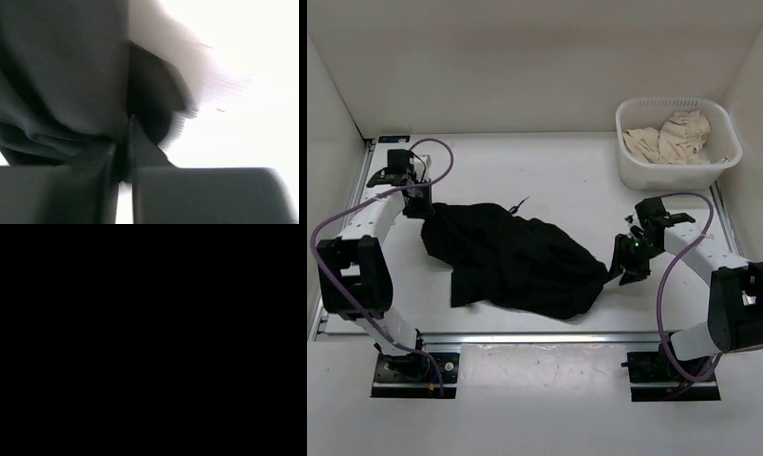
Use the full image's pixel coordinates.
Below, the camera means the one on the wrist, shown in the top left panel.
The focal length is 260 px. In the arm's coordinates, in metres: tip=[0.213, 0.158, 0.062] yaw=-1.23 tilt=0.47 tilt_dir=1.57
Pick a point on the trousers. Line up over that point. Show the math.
Trousers: at (40, 47)
Spot straight below the gripper: (148, 86)
Gap right in the image ≈ -0.071 m
Gap up in the image ≈ 0.021 m
Image right, in the arm's axes = (cos(yaw), sin(yaw)) = (cos(-1.23), sin(-1.23)) = (0.334, -0.942)
Image up, in the arm's axes = (-sin(yaw), cos(yaw)) = (0.942, 0.334)
Move = gap right * image right + gap up * image up = -0.071 * (0.334, -0.942) + 0.021 * (0.942, 0.334) = (-0.004, 0.074) m
New position = tip + move = (0.213, 0.158) + (-0.004, 0.074) = (0.209, 0.232) m
Length of the move = sqrt((-0.004)^2 + 0.074^2) = 0.074 m
Lined up before the move (within 0.02 m)? 0.074 >= 0.02, so no
